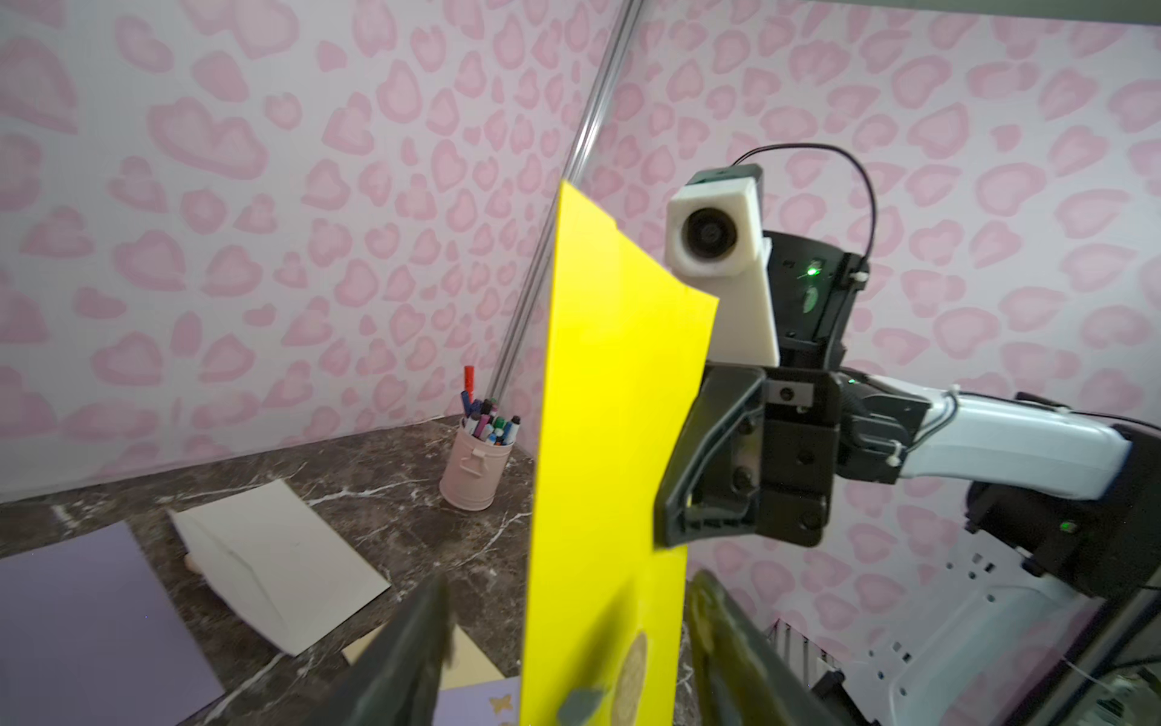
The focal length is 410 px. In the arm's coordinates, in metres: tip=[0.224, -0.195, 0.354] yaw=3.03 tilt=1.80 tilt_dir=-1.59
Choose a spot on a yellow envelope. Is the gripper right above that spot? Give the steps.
Yellow envelope: pixel (615, 403)
Spot straight below the gripper: (567, 591)
Offset right in the image ≈ -0.006 m (measured in the arm's xy plane; from this camera angle, the point appears right of the landing spot)
Offset up in the image ≈ 0.006 m
Image right, in the arm's axes = (cos(yaw), sin(yaw)) = (cos(3.03), sin(3.03)) = (-0.994, 0.111)
Image up, in the arm's axes = (-sin(yaw), cos(yaw)) = (-0.111, -0.994)
Move = offset right * image right + offset up * image up = -0.006 * (-0.994, 0.111) + 0.006 * (-0.111, -0.994) = (0.005, -0.007) m
Goal = tip + move = (0.224, -0.195) + (0.005, -0.007) = (0.229, -0.202) m
Length of the move = sqrt(0.005^2 + (-0.007)^2) = 0.009 m
Lined up (within 0.02 m)? 0.009 < 0.02, so yes
